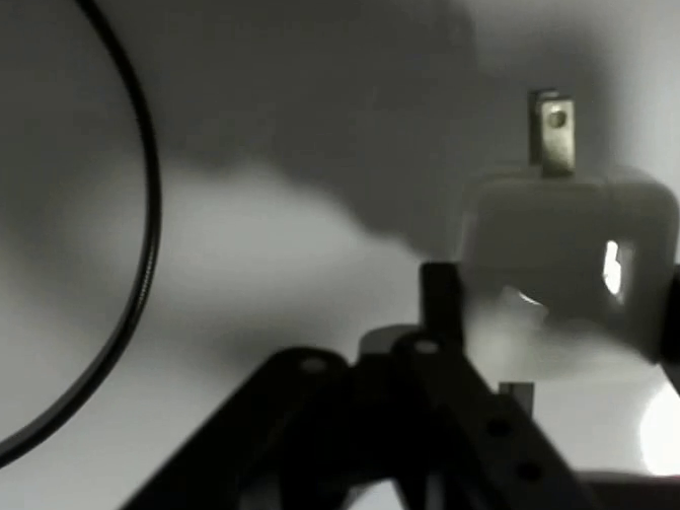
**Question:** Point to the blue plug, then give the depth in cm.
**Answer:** I don't see a blue plug.

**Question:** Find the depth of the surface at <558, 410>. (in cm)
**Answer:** It's roughly 21.6 cm from the lens.

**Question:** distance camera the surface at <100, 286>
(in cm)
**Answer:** Maybe 22.4 cm.

